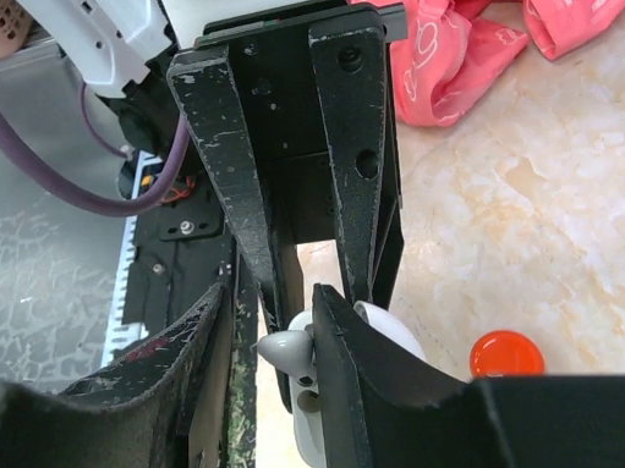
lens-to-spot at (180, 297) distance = 45.5 cm
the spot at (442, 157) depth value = 45.2 cm
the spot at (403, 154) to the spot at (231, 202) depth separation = 30.5 cm
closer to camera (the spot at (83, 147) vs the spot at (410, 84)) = the spot at (410, 84)
